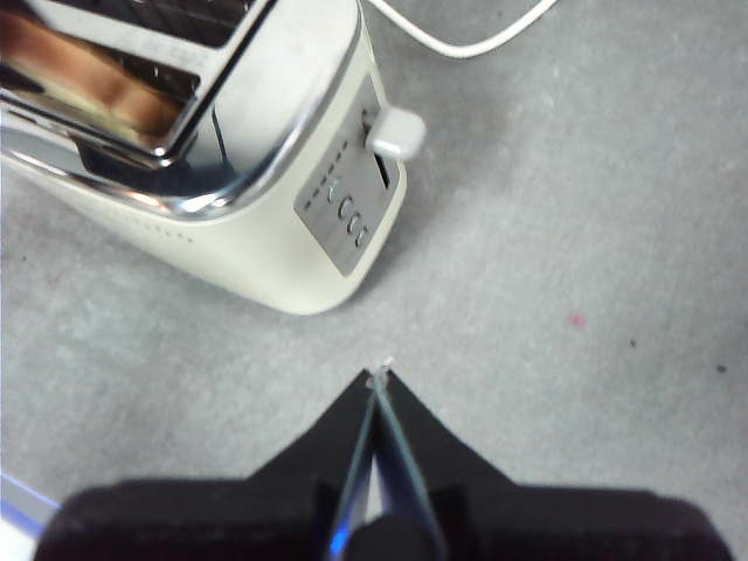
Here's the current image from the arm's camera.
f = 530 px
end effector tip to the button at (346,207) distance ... 196 millimeters
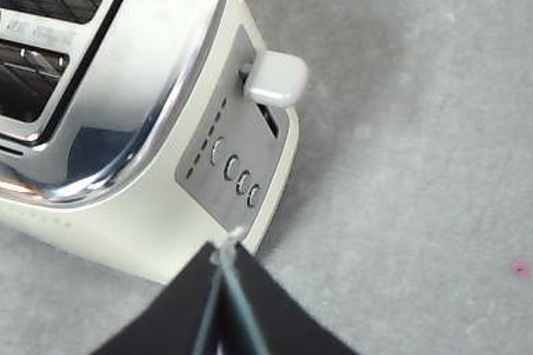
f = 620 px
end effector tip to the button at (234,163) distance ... 201 millimeters
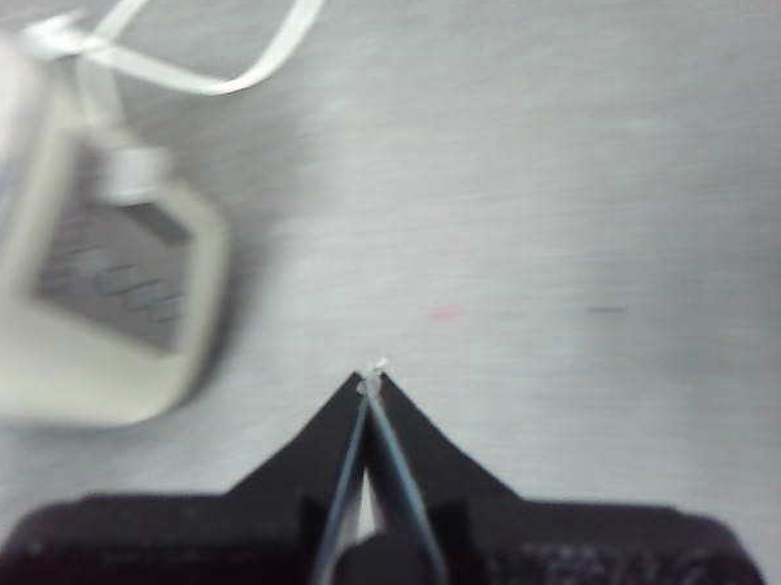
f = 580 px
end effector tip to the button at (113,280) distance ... 209 millimeters
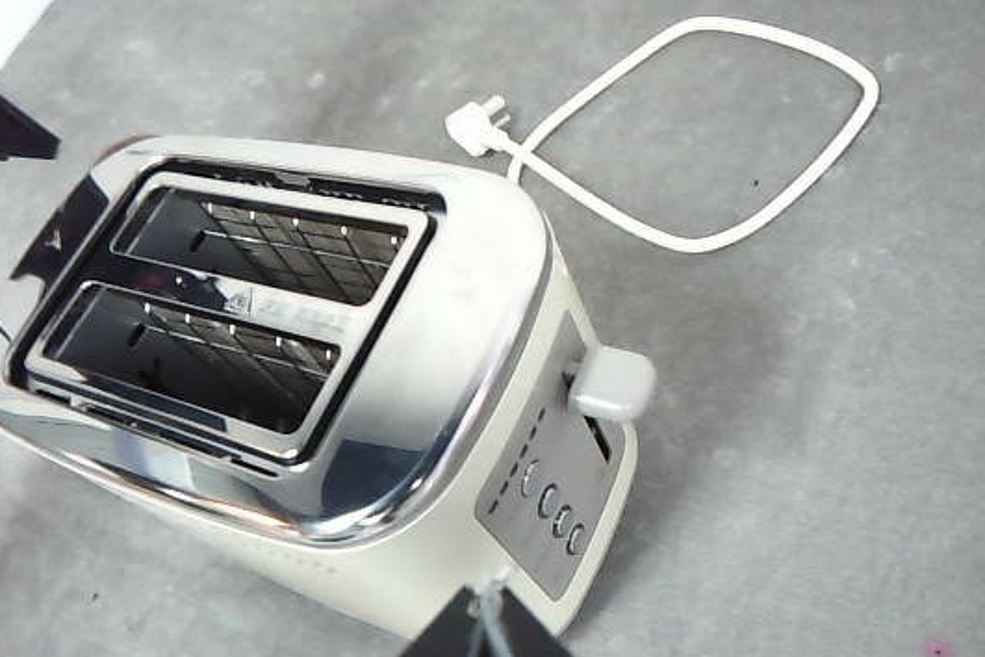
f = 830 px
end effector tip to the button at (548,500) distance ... 201 millimeters
